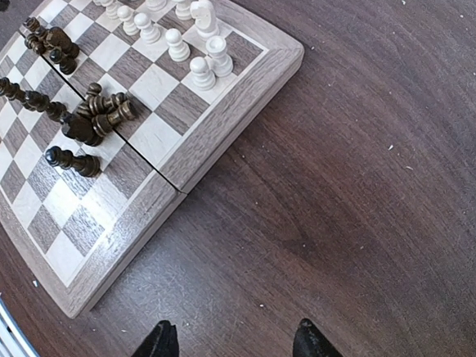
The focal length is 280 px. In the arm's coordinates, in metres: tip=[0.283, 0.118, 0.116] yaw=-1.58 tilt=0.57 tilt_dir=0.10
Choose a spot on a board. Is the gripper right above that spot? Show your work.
Board: pixel (77, 229)
Going straight down, the gripper lands at: (244, 280)
Offset right in the picture ≈ -0.124 m
Offset up in the picture ≈ 0.038 m
Picture right, in the arm's axes = (cos(yaw), sin(yaw)) = (cos(-1.58), sin(-1.58)) = (-0.009, -1.000)
Picture up, in the arm's axes = (-sin(yaw), cos(yaw)) = (1.000, -0.009)
Move = offset right * picture right + offset up * picture up = -0.124 * (-0.009, -1.000) + 0.038 * (1.000, -0.009) = (0.039, 0.124) m
Target = tip + move = (0.283, 0.118) + (0.039, 0.124) = (0.322, 0.242) m
Length of the move = sqrt(0.039^2 + 0.124^2) = 0.130 m
Lined up (within 0.02 m)? 0.130 >= 0.02, so no
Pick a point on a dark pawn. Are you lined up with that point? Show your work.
Dark pawn: pixel (87, 165)
Going straight down, the gripper lands at: (244, 280)
Offset right in the picture ≈ -0.107 m
Offset up in the picture ≈ 0.083 m
Picture right, in the arm's axes = (cos(yaw), sin(yaw)) = (cos(-1.58), sin(-1.58)) = (-0.009, -1.000)
Picture up, in the arm's axes = (-sin(yaw), cos(yaw)) = (1.000, -0.009)
Move = offset right * picture right + offset up * picture up = -0.107 * (-0.009, -1.000) + 0.083 * (1.000, -0.009) = (0.084, 0.106) m
Target = tip + move = (0.283, 0.118) + (0.084, 0.106) = (0.367, 0.224) m
Length of the move = sqrt(0.084^2 + 0.106^2) = 0.135 m
Lined up (within 0.02 m)? 0.135 >= 0.02, so no
